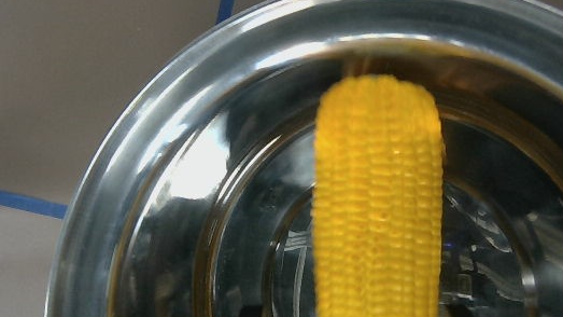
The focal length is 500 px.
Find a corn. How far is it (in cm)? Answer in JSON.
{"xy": [378, 139], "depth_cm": 19.9}
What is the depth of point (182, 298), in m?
0.236
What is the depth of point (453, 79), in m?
0.192
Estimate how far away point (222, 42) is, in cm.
18.7
